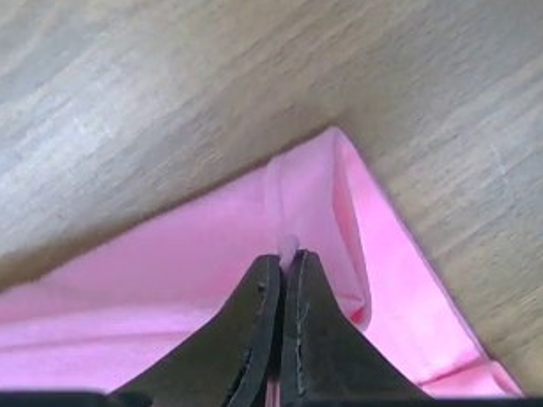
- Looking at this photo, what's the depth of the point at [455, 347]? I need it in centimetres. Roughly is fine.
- 23 centimetres
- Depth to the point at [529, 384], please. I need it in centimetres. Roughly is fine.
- 24 centimetres
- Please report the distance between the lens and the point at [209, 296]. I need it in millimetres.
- 228 millimetres
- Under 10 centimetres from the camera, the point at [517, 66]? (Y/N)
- N
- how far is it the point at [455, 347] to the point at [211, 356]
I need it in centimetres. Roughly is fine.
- 16 centimetres
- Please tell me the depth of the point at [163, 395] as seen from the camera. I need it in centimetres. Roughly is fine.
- 8 centimetres
